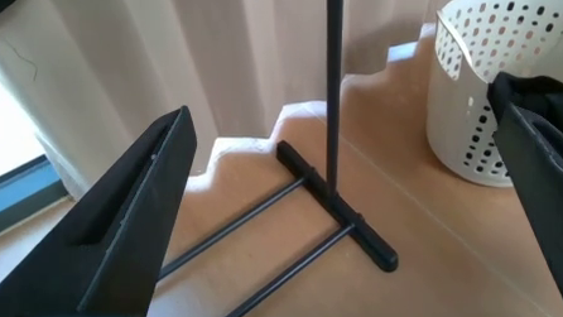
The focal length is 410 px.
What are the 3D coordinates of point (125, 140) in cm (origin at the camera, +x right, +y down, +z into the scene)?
(-31.5, -3.8, 86.5)

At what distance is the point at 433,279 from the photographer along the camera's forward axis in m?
0.838

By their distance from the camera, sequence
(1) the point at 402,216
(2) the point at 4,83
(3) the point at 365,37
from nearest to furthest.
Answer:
(2) the point at 4,83, (1) the point at 402,216, (3) the point at 365,37

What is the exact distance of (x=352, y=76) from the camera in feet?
4.016

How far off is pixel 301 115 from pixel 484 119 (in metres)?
0.503

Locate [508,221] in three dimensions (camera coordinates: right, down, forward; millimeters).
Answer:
(513, 143, 898)

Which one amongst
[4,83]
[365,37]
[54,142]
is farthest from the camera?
[365,37]

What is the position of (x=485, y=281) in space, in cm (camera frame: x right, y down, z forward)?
(41.8, 25.1, 82.4)

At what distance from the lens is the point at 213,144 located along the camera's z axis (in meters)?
1.049

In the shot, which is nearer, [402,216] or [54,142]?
[54,142]

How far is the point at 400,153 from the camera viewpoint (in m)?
1.040

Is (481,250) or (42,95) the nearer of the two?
(42,95)

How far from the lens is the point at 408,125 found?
109.5 cm

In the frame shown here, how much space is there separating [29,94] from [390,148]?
0.780 metres

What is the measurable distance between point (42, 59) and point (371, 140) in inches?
29.31

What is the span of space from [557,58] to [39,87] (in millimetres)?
1086

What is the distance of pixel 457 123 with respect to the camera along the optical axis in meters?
0.840

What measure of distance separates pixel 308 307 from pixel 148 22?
1.990 feet

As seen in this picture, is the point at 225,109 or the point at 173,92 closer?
the point at 173,92

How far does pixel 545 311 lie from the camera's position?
0.777 meters

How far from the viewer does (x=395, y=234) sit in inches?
35.70

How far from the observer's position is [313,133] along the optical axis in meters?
1.106

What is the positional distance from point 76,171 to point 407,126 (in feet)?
2.566
